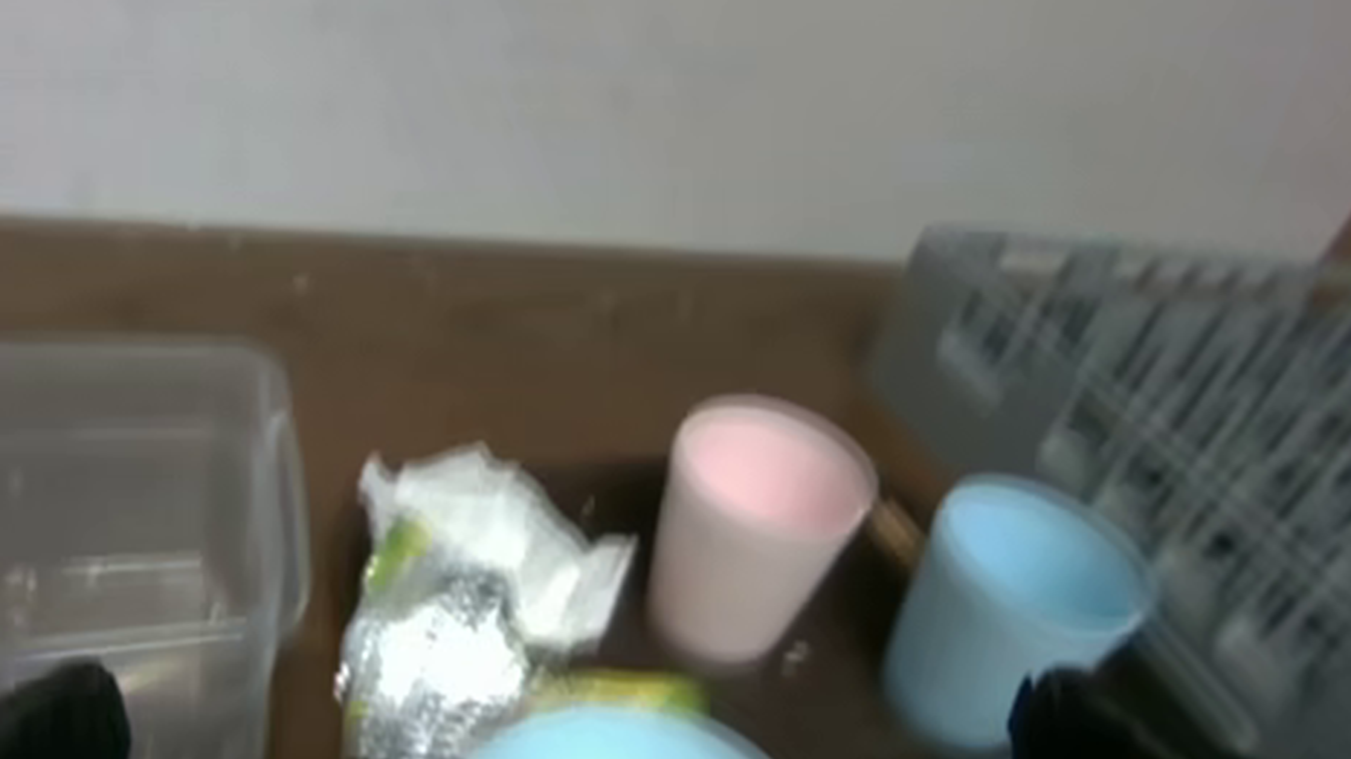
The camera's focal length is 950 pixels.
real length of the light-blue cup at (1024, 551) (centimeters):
10.7
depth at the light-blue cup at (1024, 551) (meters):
0.376
